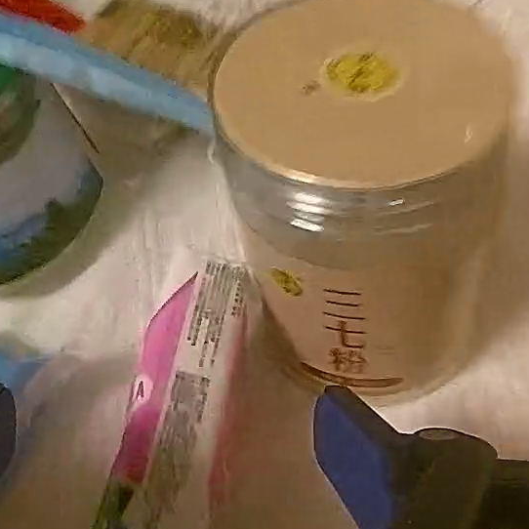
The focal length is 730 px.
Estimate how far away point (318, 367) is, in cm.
22.0
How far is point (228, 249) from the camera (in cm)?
27.3
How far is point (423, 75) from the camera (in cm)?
16.8
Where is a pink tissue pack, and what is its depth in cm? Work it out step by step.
Pixel: (173, 446)
Edge pixels: (125, 422), (227, 451)
Apparent size = sqrt((227 - 125)^2 + (451 - 422)^2) = 106 px
Real size ≈ 2.6 cm
Distance = focal length * real size / apparent size = 730 * 2.6 / 106 = 17.9 cm
